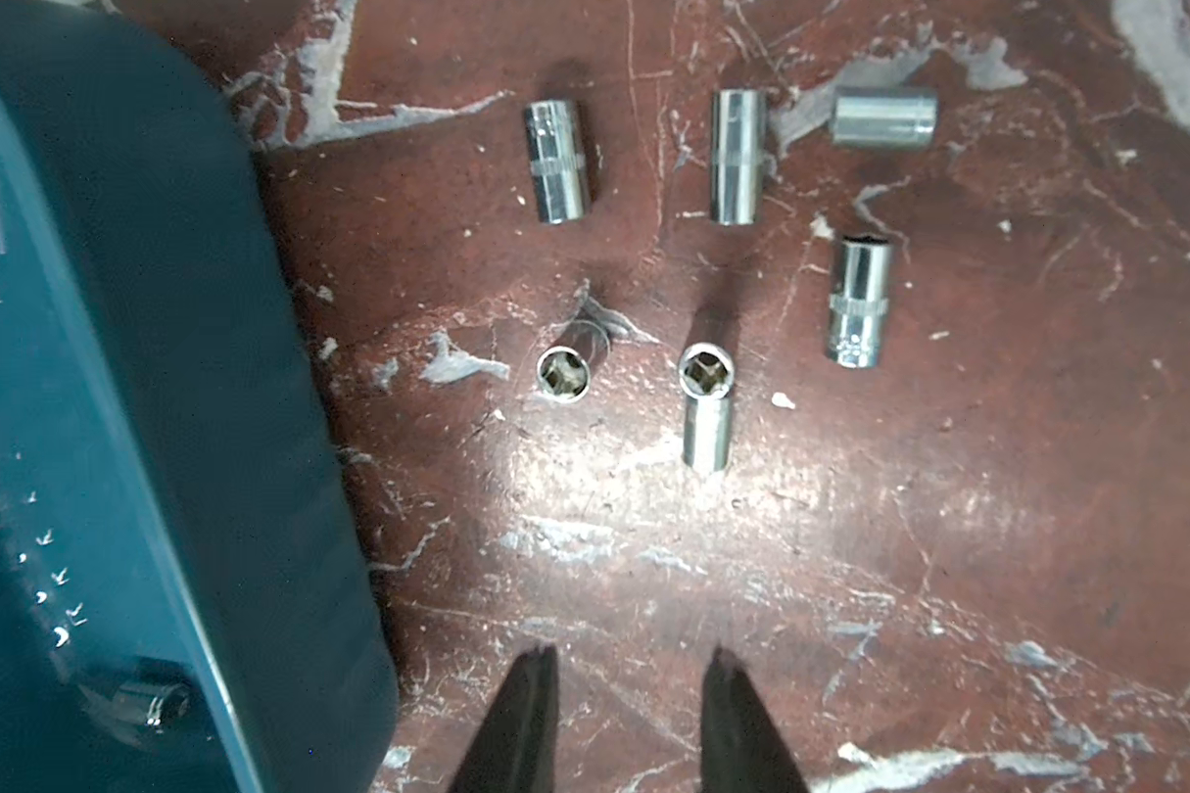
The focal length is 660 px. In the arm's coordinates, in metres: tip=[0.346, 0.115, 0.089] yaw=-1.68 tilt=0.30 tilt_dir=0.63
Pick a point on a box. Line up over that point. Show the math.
Box: at (3, 443)
Where the gripper would land: (684, 461)
Gap right in the picture ≈ -0.231 m
Gap up in the picture ≈ -0.022 m, after correcting for the viewing angle (in raw pixels, the point is above the landing spot)
Picture right, in the arm's axes = (cos(yaw), sin(yaw)) = (cos(-1.68), sin(-1.68)) = (-0.109, -0.994)
Picture up, in the arm's axes = (-sin(yaw), cos(yaw)) = (0.994, -0.109)
Move = gap right × picture right + gap up × picture up = -0.231 × (-0.109, -0.994) + (-0.022) × (0.994, -0.109) = (0.003, 0.232) m
Target = tip + move = (0.346, 0.115) + (0.003, 0.232) = (0.349, 0.347) m
Length of the move = √(0.003² + 0.232²) = 0.232 m
Lined up before moving (within 0.02 m)? 0.232 ≥ 0.02, so no
